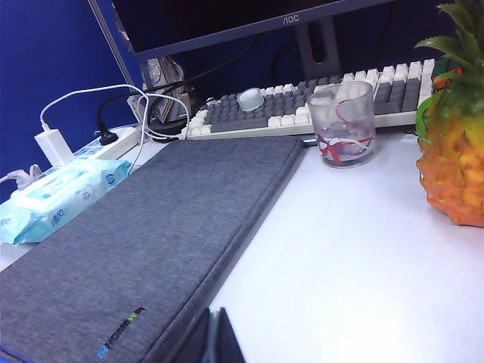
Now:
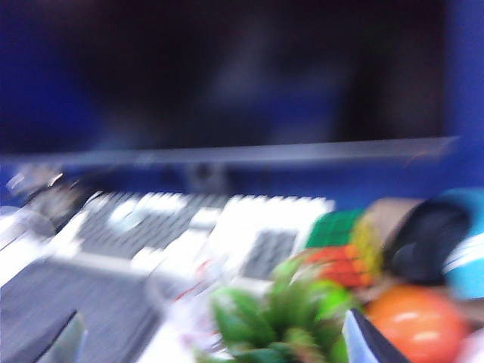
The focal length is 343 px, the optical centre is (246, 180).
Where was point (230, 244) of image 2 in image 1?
hidden
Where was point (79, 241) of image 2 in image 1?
[209, 125]
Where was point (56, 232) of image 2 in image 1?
[179, 130]
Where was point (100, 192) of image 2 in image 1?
[212, 98]
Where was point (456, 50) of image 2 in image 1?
out of view
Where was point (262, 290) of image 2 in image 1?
[398, 114]
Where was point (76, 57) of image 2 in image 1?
out of view
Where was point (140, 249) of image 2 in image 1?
[269, 118]
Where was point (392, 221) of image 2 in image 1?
out of view
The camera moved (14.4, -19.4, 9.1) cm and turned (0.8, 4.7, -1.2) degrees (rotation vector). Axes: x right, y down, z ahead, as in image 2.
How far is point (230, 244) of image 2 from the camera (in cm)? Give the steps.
In image 1: hidden, so can't triangulate
Depth by eye ≈ 44.1 cm
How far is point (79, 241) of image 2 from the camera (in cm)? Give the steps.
In image 1: (209, 125)
Lens distortion: small
Corrected for the turn = (209, 125) rotated by (-0.8, -4.7, 1.2) degrees = (181, 128)
Shift in y = 128 − 241 = -113 px
Pixels from centre = 128 − 180 = -52 px
Depth = (focal length × move down − pixels from centre × move ahead) ÷ shift = (343 × (-19.4) − (-52) × 9.1) ÷ (-113) = (-6654.2 − (-473.2)) ÷ (-113) = -6181 ÷ (-113) = 54.7 cm
